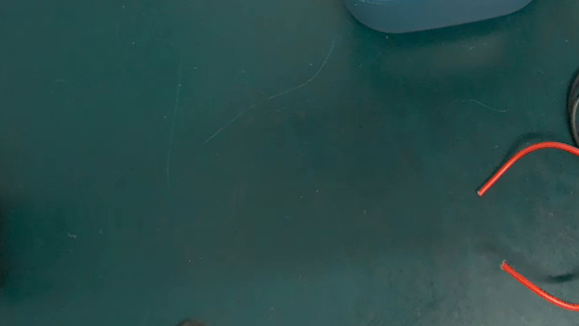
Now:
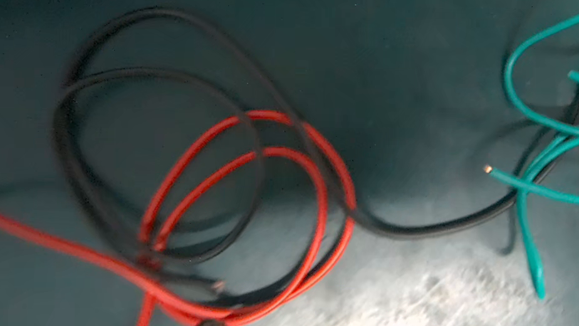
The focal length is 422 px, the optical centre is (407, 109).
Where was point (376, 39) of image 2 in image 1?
out of view
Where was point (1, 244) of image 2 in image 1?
[543, 178]
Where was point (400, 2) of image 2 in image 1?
out of view
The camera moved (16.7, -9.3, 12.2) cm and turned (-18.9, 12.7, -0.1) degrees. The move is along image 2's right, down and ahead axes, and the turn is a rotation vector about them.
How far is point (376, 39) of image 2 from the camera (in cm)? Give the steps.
In image 1: out of view, so can't triangulate
Estimated depth ≈ 16.8 cm
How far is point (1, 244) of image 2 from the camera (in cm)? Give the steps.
In image 1: (543, 178)
Lens distortion: small, but non-square pixels can throw off triangulation
Estimated depth ≈ 14.7 cm
